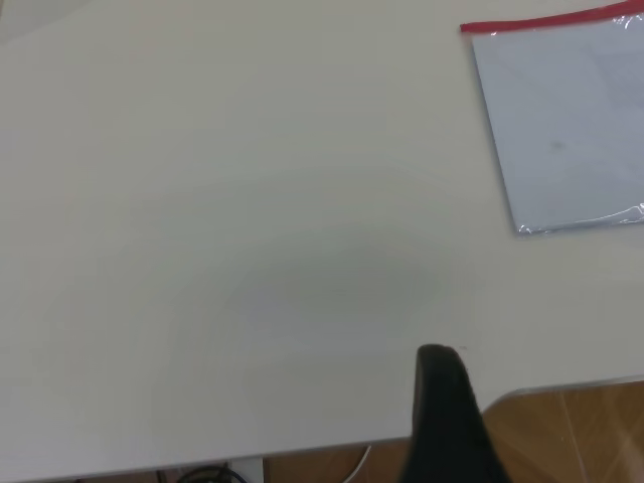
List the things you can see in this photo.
A white tabletop, a clear plastic bag with a red top edge, a black gripper finger, a brown wood-look floor and some cables.
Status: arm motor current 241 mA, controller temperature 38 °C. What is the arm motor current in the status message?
The arm motor current is 241 mA.
The spot at pixel (242, 176) vs the spot at pixel (147, 396): how much deeper into the scene is the first? (in cm) Leave out the unit.
7.8
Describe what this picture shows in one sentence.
A mostly bare white table is seen from above, with a flat plastic bag at the upper right and a dark gripper finger reaching in from the bottom.
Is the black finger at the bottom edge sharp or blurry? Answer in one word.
Blurry
